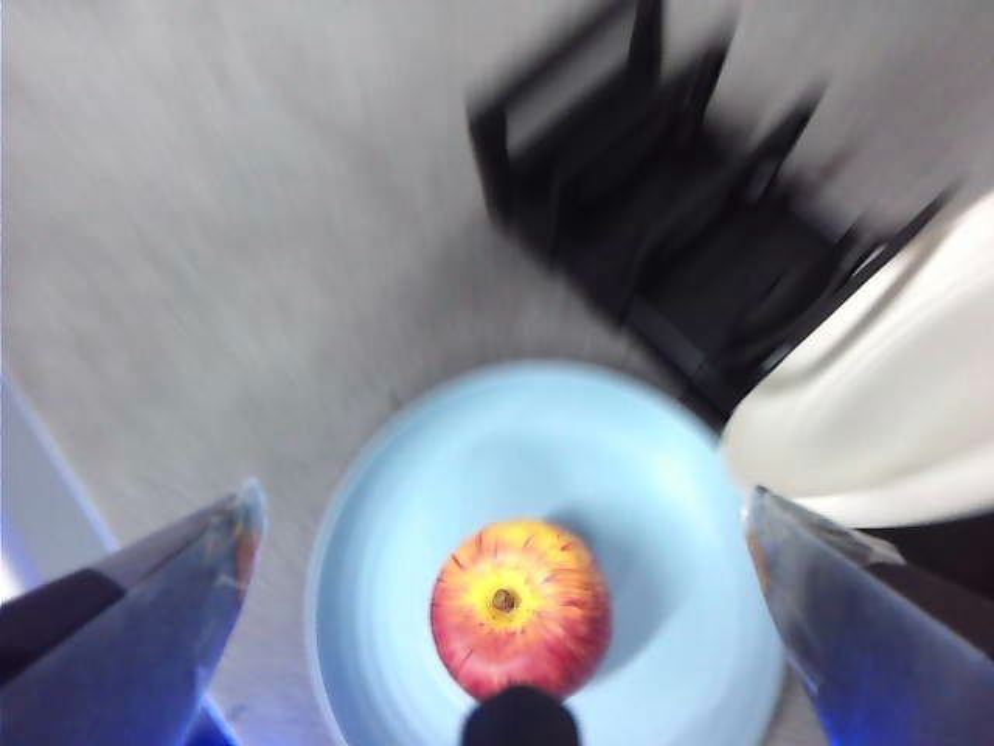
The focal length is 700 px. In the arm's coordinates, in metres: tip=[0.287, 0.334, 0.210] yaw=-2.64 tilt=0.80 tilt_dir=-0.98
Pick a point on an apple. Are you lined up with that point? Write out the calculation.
Apple: at (517, 606)
Where the gripper would land if lowered straight down: (535, 588)
Offset right in the picture: about -0.006 m
Offset up in the picture: about -0.006 m
Picture right, in the arm's axes = (cos(yaw), sin(yaw)) = (cos(-2.64), sin(-2.64)) = (-0.877, -0.481)
Picture up, in the arm's axes = (-sin(yaw), cos(yaw)) = (0.481, -0.877)
Move = offset right * picture right + offset up * picture up = -0.006 * (-0.877, -0.481) + (-0.006) * (0.481, -0.877) = (0.002, 0.008) m
Goal = tip + move = (0.287, 0.334) + (0.002, 0.008) = (0.289, 0.342) m
Length of the move = sqrt(0.002^2 + 0.008^2) = 0.008 m
Lined up (within 0.02 m)? 0.008 < 0.02, so yes
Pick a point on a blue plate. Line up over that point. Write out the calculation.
Blue plate: at (403, 512)
Where the gripper would land if lowered straight down: (535, 588)
Offset right in the picture: about -0.064 m
Offset up in the picture: about 0.042 m
Picture right, in the arm's axes = (cos(yaw), sin(yaw)) = (cos(-2.64), sin(-2.64)) = (-0.877, -0.481)
Picture up, in the arm's axes = (-sin(yaw), cos(yaw)) = (0.481, -0.877)
Move = offset right * picture right + offset up * picture up = -0.064 * (-0.877, -0.481) + 0.042 * (0.481, -0.877) = (0.076, -0.006) m
Goal = tip + move = (0.287, 0.334) + (0.076, -0.006) = (0.363, 0.328) m
Length of the move = sqrt(0.076^2 + (-0.006)^2) = 0.076 m
Already lined up (within 0.02 m)? 0.076 >= 0.02, so no
